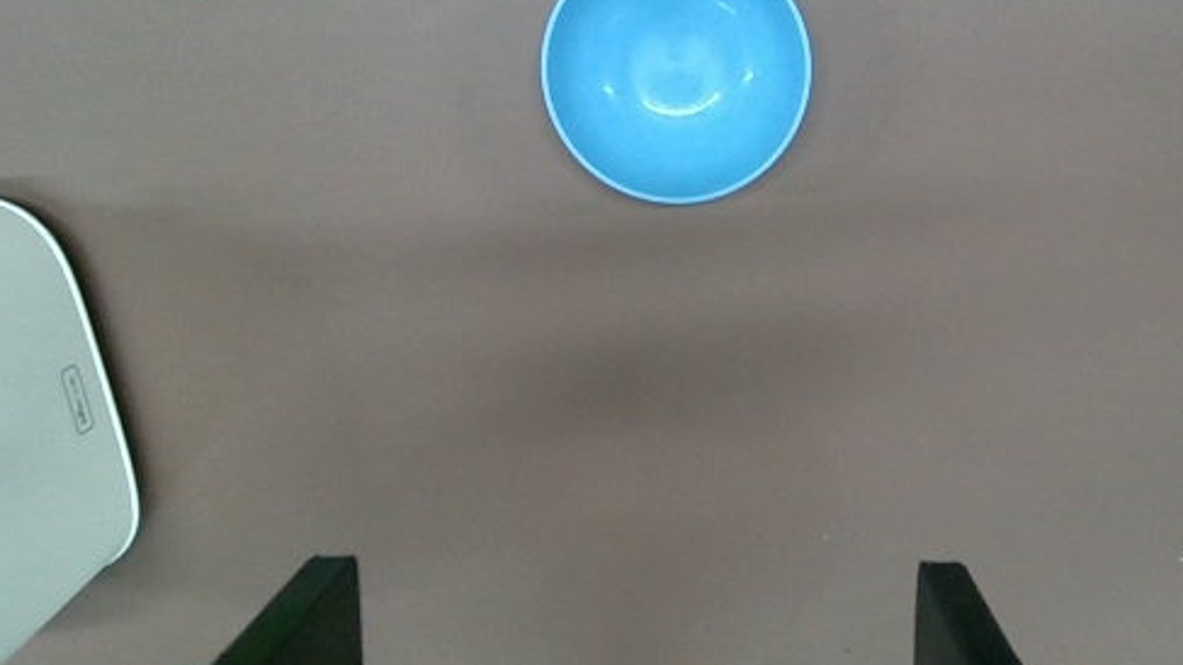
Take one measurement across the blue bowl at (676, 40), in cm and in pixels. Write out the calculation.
Real size: about 13.4 cm
Edge pixels: (542, 69), (810, 69)
Apparent size = 810 - 542 = 268 px
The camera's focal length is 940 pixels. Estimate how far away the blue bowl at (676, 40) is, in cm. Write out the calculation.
Depth = focal length * real size / apparent size = 940 * 13.4 / 268 = 47.0 cm
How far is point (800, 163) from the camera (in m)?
0.537
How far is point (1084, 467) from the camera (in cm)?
58.8
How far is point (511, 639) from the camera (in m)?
0.600
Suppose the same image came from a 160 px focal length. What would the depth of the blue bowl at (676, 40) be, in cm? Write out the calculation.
Depth = focal length * real size / apparent size = 160 * 13.4 / 268 = 8.0 cm
